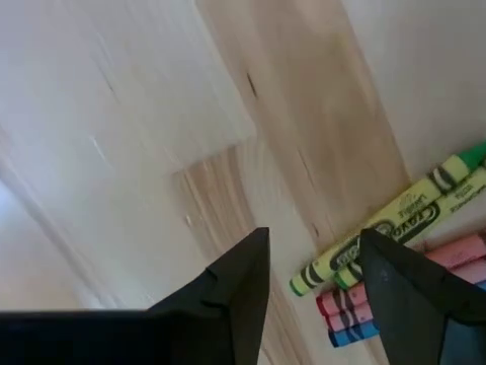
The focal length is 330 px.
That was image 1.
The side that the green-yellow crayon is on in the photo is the right.
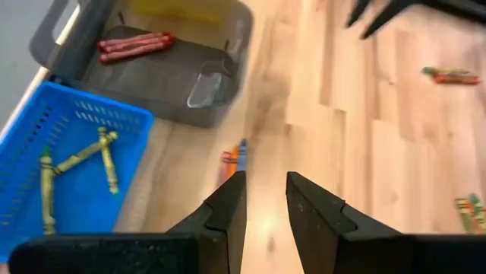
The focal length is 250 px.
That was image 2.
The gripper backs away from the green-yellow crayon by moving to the right.
